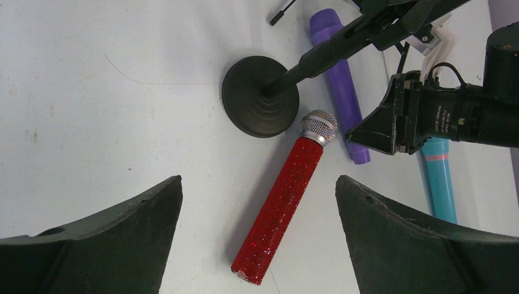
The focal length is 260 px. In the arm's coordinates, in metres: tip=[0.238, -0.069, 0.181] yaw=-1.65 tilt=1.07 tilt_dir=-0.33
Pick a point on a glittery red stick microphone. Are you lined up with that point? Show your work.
Glittery red stick microphone: at (285, 196)
Where the gripper would land if lowered straight down: (196, 183)
Gap right in the image ≈ 0.101 m
Gap up in the image ≈ -0.016 m
Image right, in the arm's axes = (cos(yaw), sin(yaw)) = (cos(-1.65), sin(-1.65)) = (-0.079, -0.997)
Image up, in the arm's axes = (-sin(yaw), cos(yaw)) = (0.997, -0.079)
Move = gap right × image right + gap up × image up = 0.101 × (-0.079, -0.997) + (-0.016) × (0.997, -0.079) = (-0.024, -0.099) m
Goal = tip + move = (0.238, -0.069) + (-0.024, -0.099) = (0.214, -0.168) m
Length of the move = √((-0.024)² + (-0.099)²) = 0.102 m
Lined up (within 0.02 m)? 0.102 ≥ 0.02, so no
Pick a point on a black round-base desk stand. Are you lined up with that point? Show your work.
Black round-base desk stand: at (261, 98)
Where the gripper would land if lowered straight down: (196, 183)
Gap right in the image ≈ 0.075 m
Gap up in the image ≈ 0.107 m
Image right, in the arm's axes = (cos(yaw), sin(yaw)) = (cos(-1.65), sin(-1.65)) = (-0.079, -0.997)
Image up, in the arm's axes = (-sin(yaw), cos(yaw)) = (0.997, -0.079)
Move = gap right × image right + gap up × image up = 0.075 × (-0.079, -0.997) + 0.107 × (0.997, -0.079) = (0.101, -0.083) m
Goal = tip + move = (0.238, -0.069) + (0.101, -0.083) = (0.339, -0.152) m
Length of the move = √(0.101² + (-0.083)²) = 0.131 m
Lined up (within 0.02 m)? 0.131 ≥ 0.02, so no
